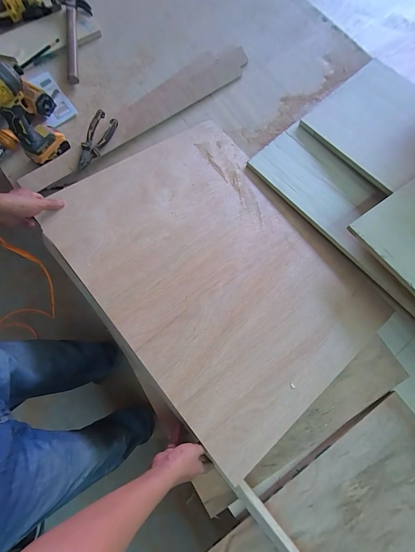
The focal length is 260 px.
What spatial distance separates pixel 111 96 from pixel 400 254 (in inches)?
37.13

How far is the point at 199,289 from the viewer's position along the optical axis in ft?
2.070

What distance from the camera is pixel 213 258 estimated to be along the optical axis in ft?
2.183

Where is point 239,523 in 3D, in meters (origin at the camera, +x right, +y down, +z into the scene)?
(0.071, 0.552, 0.559)

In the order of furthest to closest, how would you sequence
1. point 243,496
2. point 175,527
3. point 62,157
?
point 175,527
point 62,157
point 243,496

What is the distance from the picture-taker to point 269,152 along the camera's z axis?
2.565ft

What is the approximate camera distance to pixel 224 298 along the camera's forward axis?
2.074 ft

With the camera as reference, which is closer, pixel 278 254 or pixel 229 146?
pixel 278 254

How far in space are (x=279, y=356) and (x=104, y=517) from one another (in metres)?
0.429

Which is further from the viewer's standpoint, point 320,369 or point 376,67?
point 376,67

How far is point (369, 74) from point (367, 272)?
2.183ft

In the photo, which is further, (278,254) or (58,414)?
(58,414)

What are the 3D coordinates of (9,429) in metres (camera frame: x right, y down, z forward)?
(-0.365, 0.284, 0.467)

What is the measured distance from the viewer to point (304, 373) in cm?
59.9

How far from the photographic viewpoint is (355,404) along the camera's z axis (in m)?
0.627

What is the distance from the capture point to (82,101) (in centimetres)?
83.8

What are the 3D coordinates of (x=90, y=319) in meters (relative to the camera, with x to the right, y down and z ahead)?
(-0.537, 0.201, 1.179)

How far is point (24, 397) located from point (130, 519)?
444mm

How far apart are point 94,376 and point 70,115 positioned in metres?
0.881

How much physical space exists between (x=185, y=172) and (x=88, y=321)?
821 mm

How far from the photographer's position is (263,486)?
587mm

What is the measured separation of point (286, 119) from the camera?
33.87 inches

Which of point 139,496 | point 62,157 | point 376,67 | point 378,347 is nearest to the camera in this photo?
point 139,496
